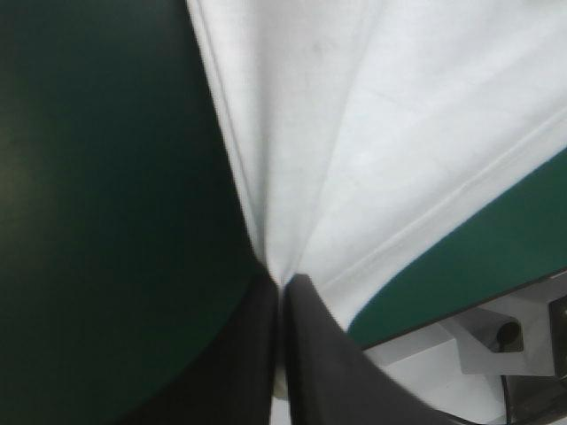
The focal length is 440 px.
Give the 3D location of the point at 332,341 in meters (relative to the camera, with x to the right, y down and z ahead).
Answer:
(0.010, 0.028, 0.083)

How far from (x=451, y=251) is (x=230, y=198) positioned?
0.334 feet

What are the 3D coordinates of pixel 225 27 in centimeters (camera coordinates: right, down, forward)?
(-1.8, -5.5, 14.7)

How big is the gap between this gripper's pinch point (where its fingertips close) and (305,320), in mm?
30

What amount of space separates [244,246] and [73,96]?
0.078 meters

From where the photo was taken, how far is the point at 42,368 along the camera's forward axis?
163mm

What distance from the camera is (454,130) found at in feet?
0.597

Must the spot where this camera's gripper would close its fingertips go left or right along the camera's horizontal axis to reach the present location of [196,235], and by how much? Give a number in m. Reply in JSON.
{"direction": "left", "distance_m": 0.033}

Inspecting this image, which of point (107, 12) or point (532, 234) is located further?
point (532, 234)

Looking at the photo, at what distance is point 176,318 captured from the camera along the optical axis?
0.559 ft

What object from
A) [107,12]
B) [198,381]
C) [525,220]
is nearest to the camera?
[198,381]

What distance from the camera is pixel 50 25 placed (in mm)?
134

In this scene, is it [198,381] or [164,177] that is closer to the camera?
[198,381]

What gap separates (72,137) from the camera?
5.65 inches

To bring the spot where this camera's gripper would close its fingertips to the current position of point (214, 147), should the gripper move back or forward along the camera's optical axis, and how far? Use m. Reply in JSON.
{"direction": "forward", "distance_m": 0.036}

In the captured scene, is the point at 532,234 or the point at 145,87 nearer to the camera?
the point at 145,87

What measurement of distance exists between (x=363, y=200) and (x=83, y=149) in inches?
4.03

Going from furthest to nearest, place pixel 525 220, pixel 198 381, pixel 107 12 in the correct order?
pixel 525 220, pixel 107 12, pixel 198 381

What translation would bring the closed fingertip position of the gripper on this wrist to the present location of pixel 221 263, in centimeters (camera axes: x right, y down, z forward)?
(-2.4, -0.4, 4.8)

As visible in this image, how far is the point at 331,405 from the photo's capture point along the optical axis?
62 millimetres

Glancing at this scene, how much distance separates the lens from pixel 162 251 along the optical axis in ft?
0.530

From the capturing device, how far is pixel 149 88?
145mm

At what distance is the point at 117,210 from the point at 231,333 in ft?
0.280

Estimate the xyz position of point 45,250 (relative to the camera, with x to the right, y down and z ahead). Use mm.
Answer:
(-80, 20, 151)

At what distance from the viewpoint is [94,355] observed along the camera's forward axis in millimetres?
167

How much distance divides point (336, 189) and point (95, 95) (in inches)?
3.59

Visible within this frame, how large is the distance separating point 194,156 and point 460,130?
0.358 ft
